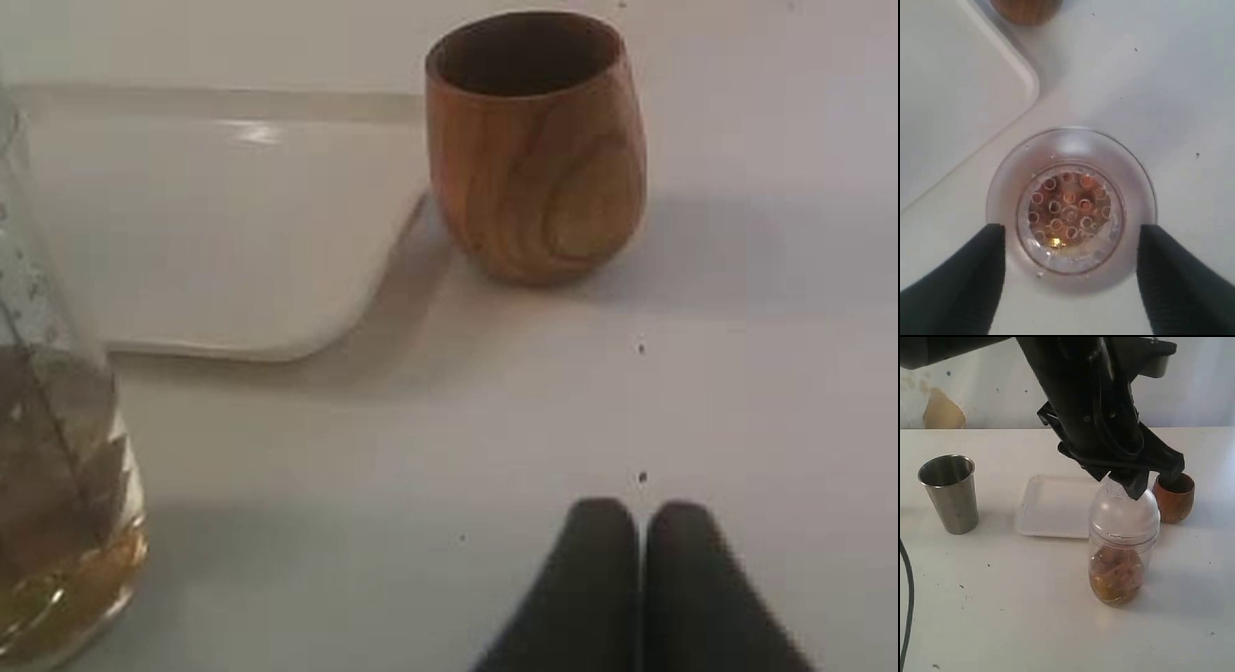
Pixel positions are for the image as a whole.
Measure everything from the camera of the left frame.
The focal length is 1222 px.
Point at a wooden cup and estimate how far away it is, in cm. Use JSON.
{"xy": [538, 145], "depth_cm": 38.9}
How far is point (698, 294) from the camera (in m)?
0.424
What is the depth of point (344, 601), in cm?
32.0
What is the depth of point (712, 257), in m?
0.443
